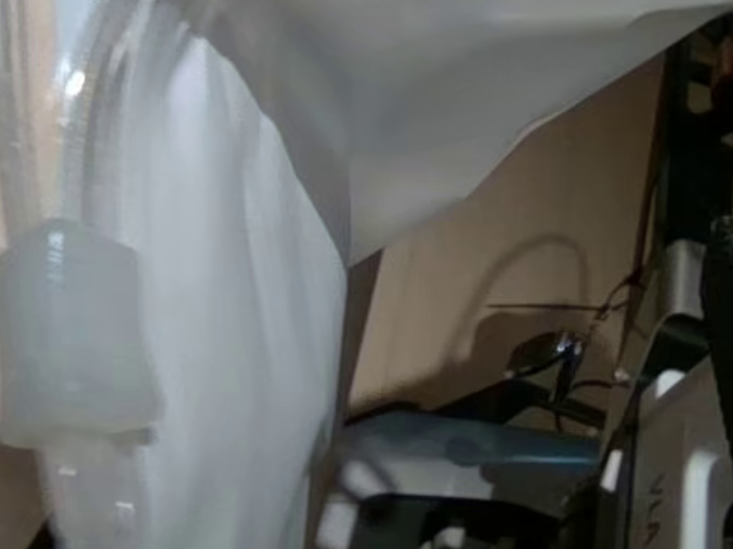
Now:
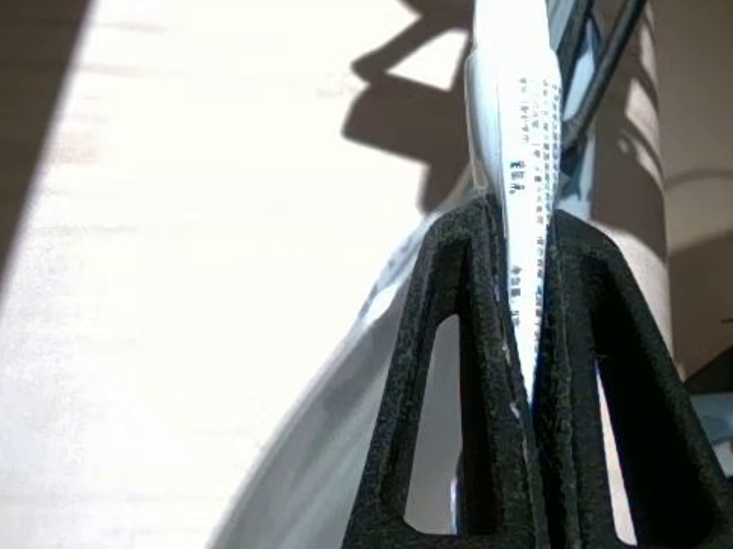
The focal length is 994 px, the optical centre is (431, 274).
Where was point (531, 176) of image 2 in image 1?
moved
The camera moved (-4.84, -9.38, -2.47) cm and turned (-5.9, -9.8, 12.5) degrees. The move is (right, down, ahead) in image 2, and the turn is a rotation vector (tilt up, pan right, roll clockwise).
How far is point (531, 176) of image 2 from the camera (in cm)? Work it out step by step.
In image 1: it moved, so can't triangulate
Estimated depth ≈ 11.8 cm
